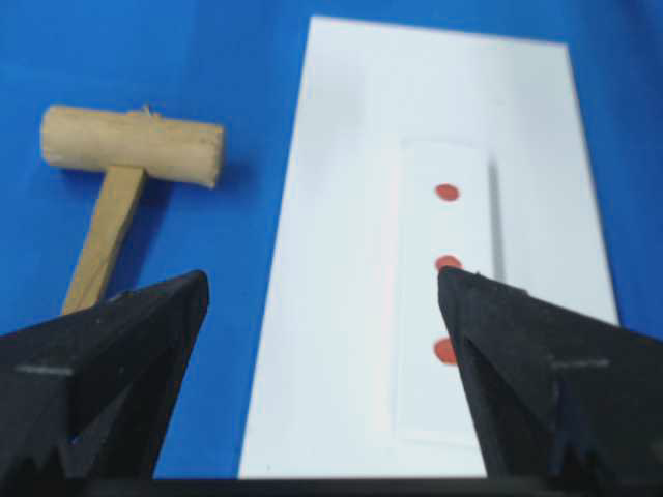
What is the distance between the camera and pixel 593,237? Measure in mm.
450 millimetres

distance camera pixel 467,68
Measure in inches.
21.1 inches

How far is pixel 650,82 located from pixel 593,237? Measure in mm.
177 millimetres

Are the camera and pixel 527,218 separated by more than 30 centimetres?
yes

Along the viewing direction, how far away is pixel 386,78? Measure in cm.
52.8 centimetres

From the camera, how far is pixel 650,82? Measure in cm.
54.1 centimetres

